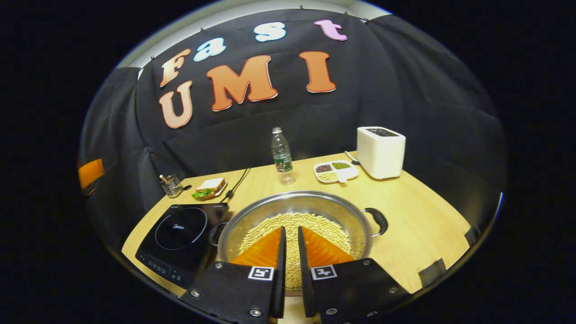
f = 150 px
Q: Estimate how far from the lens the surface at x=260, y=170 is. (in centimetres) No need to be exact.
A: Maybe 69cm.
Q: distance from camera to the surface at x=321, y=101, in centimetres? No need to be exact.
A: Its depth is about 68cm.
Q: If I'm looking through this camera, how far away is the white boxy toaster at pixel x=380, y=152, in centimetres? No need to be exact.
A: The white boxy toaster at pixel x=380, y=152 sits about 38cm away.
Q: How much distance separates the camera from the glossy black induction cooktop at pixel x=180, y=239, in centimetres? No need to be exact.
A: Looks like 23cm.
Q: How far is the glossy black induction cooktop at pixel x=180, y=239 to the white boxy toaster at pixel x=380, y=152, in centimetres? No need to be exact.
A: Straight line: 62cm.
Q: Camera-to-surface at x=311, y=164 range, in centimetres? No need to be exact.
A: I'd say 66cm.
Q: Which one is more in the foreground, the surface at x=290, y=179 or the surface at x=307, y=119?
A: The surface at x=290, y=179, by the look of it.
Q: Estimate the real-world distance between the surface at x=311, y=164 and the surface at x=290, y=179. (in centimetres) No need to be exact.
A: I'd say 18cm.
